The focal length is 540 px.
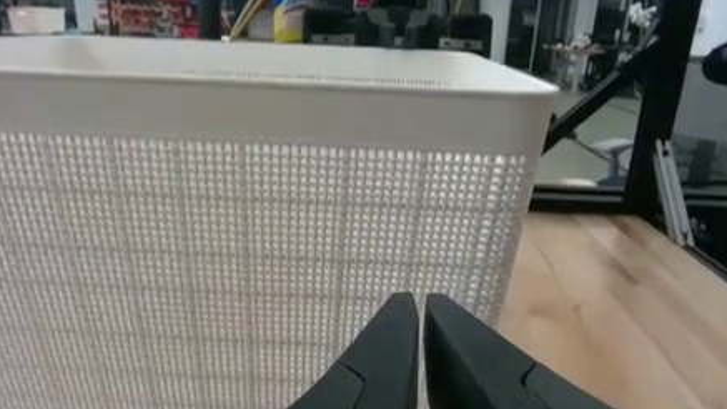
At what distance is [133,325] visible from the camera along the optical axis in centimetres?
26.1

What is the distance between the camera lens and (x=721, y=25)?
3.555m

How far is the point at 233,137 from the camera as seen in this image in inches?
8.68

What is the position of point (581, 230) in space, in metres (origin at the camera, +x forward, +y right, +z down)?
(0.738, 0.301, 0.036)

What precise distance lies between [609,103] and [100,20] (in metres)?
4.390

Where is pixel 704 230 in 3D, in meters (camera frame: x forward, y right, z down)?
(0.803, 0.518, 0.039)

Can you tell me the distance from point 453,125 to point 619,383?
11.62 inches

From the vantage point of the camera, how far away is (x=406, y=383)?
0.066 m

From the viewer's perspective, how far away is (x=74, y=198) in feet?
0.763

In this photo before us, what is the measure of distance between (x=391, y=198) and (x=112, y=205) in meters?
0.121

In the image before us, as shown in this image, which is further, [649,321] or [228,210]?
[649,321]

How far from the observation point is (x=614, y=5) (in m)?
4.289

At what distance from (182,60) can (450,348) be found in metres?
0.448

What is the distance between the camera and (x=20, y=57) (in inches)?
16.09

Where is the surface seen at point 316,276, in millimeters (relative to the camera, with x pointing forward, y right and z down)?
(249, -22, 34)

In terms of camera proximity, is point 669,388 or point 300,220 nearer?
point 300,220

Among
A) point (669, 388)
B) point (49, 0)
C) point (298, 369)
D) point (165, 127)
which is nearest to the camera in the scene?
point (165, 127)

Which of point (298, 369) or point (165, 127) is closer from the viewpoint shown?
point (165, 127)

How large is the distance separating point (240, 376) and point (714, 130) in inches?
104.49

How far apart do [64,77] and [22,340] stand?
0.139 meters

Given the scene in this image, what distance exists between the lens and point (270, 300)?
254 millimetres

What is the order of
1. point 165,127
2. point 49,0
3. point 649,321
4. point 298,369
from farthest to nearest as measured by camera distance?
point 49,0 → point 649,321 → point 298,369 → point 165,127

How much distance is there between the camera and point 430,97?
0.214m
